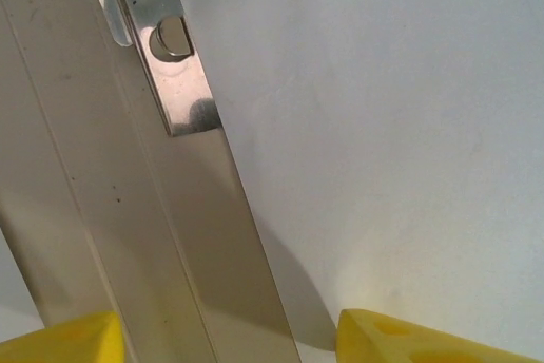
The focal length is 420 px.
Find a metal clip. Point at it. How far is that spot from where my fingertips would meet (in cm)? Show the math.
Where the fingertips would meet: at (228, 331), depth ≈ 9.4 cm
Metal clip: at (140, 2), depth ≈ 9.2 cm
Ahead = object depth - fingertip depth = 9.2 - 9.4 = -0.2 cm
Right of the fingertips ≈ -2.0 cm
Down from the fingertips ≈ -7.4 cm
Distance = √(ahead² + right² + down²) = √((-0.2)² + (-2.0)² + (-7.4)²) = 7.7 cm
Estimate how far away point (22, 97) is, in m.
0.095
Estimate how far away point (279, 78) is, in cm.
9.4
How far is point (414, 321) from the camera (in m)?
0.099
